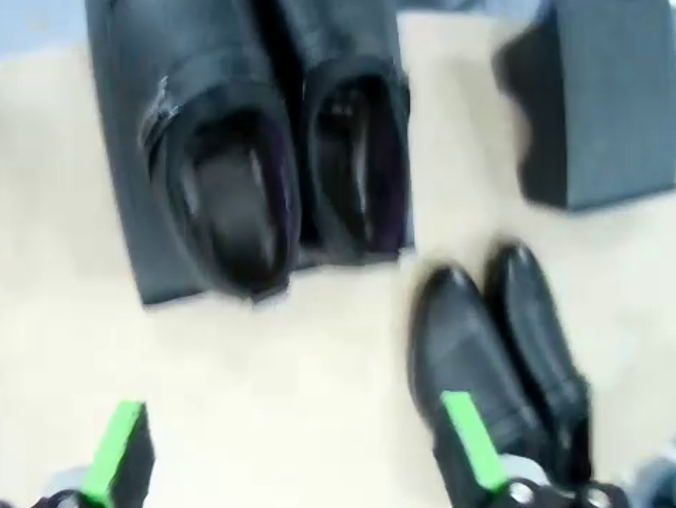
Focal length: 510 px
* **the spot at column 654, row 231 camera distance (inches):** 23.6
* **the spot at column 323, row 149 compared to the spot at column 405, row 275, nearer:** spot at column 323, row 149
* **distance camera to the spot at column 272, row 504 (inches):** 16.7
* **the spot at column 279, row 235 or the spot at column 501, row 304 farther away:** spot at column 501, row 304
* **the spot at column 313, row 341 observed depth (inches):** 17.1
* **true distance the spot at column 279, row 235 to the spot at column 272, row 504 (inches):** 11.3
